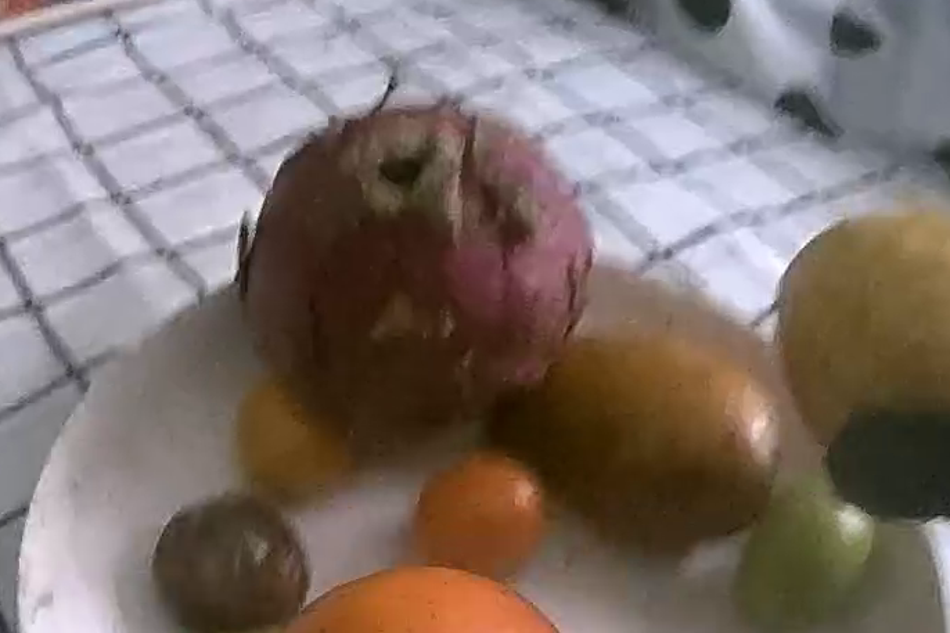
Between the brown oval fruit seen at [654, 435] and the large reddish-purple fruit seen at [416, 254], which would min() with key set to pixel x return, the large reddish-purple fruit seen at [416, 254] or the brown oval fruit seen at [654, 435]? the large reddish-purple fruit
In a left-right mirrored copy of the photo, which side of the large reddish-purple fruit seen at [416, 254] is the brown oval fruit seen at [654, 435] on, right or left? left
In a coordinate system for this image where y increases upward, would the large reddish-purple fruit seen at [416, 254] get a lower y value than the brown oval fruit seen at [654, 435]? no
